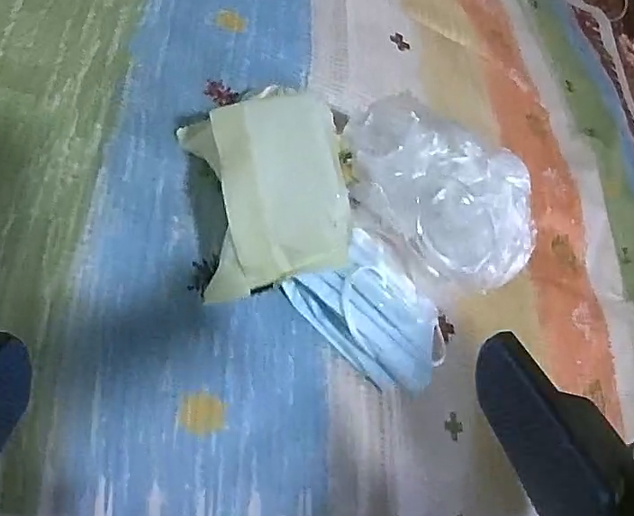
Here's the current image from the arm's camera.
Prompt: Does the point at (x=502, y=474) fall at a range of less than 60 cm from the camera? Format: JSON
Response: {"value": true}

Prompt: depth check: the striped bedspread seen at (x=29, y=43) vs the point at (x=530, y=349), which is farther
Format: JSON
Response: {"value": "point at (x=530, y=349)"}

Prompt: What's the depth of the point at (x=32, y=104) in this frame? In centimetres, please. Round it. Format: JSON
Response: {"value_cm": 22}

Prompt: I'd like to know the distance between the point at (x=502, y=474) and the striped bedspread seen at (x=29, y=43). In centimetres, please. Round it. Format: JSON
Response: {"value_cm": 35}

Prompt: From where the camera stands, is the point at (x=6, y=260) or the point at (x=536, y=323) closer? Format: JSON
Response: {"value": "point at (x=6, y=260)"}

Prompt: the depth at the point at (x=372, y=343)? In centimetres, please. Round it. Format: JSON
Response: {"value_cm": 26}

